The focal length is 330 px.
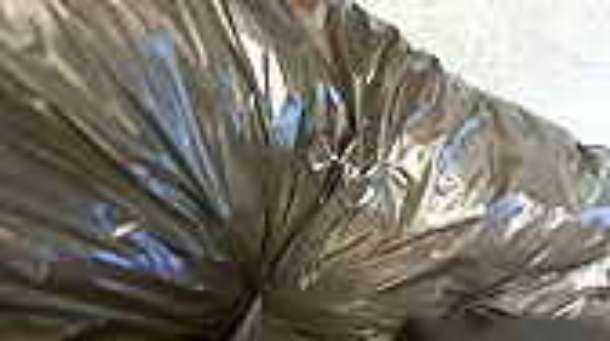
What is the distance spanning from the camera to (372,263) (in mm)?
126

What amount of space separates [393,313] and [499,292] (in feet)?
0.15

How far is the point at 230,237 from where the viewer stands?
122 mm

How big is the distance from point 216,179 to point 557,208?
134 mm

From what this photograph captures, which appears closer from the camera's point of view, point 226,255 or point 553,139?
point 226,255

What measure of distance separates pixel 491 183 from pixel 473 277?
0.127 ft

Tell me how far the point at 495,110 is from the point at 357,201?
75mm

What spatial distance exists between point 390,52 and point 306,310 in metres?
0.11

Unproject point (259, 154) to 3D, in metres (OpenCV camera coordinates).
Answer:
(-0.017, -0.006, 0.123)

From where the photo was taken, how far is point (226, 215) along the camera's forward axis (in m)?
0.12

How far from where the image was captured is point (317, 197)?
0.13 meters

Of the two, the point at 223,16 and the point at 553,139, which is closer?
the point at 223,16

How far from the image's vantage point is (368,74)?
0.433ft

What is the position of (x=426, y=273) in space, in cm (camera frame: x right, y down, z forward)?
(4.8, 4.1, 13.0)

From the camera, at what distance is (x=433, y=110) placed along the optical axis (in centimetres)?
13.1

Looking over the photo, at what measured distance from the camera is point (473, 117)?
0.442ft

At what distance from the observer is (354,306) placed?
0.13m

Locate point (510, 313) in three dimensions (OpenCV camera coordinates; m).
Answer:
(0.085, 0.059, 0.136)

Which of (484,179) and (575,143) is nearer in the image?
(484,179)

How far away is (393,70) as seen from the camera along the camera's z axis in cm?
13.4

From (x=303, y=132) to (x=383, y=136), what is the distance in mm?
31
